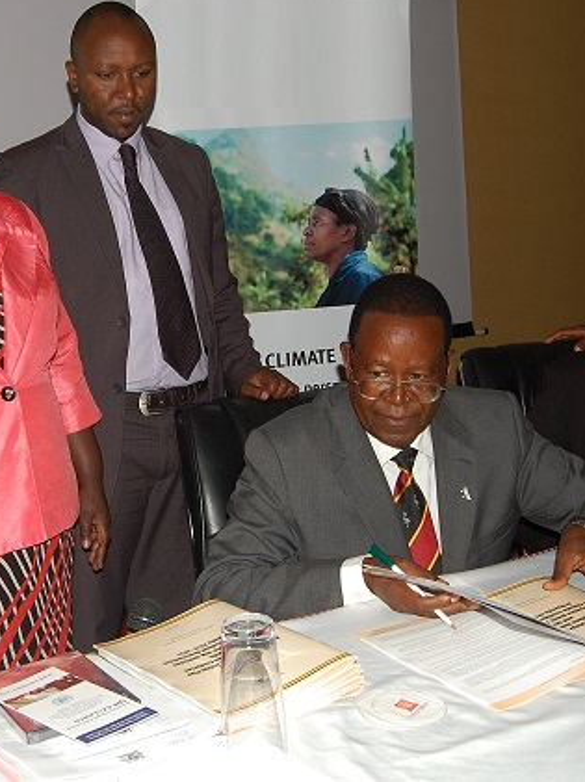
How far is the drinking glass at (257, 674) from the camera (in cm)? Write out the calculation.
Edge pixels: (242, 612), (250, 744)
True size ≈ 17.6 cm
Size in the image = √((250 − 242)² + (744 − 612)²) = 132 px
Focal length ≈ 1210 px
Distance from the camera = focal length × true size ÷ size in the image = 1210 × 17.6 ÷ 132 = 161.3 cm
